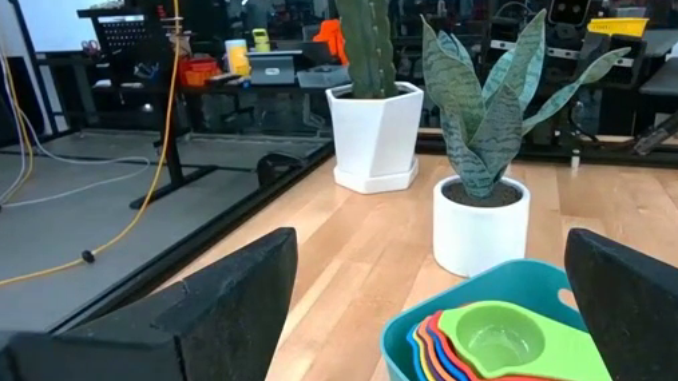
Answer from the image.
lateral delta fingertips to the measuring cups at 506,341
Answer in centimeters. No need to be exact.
right: 6 cm

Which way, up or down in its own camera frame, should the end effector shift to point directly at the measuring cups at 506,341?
down

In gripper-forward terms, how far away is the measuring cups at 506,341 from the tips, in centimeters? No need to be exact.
12 cm

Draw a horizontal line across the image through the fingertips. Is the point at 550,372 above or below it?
below

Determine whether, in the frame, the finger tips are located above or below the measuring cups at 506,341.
above

